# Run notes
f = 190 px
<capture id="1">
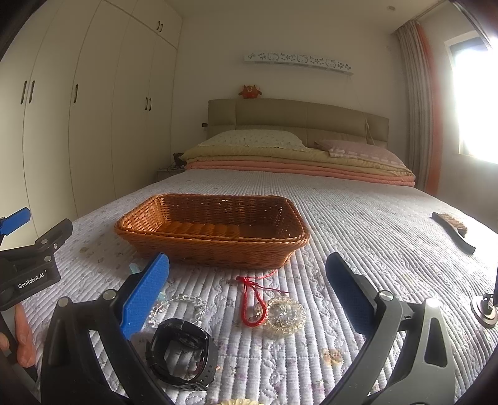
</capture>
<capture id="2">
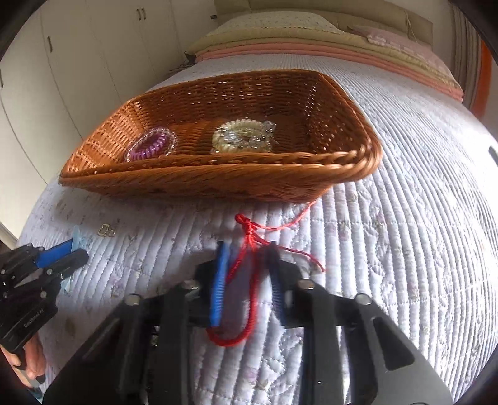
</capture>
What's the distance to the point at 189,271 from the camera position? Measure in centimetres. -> approx. 12.1 cm
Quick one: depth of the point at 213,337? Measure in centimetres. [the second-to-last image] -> approx. 15.5 cm
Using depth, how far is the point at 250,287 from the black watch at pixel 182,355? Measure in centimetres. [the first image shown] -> approx. 12.4 cm
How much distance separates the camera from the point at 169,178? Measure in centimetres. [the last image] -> approx. 9.5 cm
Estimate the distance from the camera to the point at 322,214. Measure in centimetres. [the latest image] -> approx. 13.9 cm
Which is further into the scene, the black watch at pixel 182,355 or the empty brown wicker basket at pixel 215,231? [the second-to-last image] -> the empty brown wicker basket
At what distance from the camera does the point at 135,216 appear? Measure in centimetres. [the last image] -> approx. 15.9 cm
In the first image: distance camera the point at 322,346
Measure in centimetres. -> approx. 13.9 cm
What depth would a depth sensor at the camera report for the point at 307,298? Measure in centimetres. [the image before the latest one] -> approx. 21.0 cm
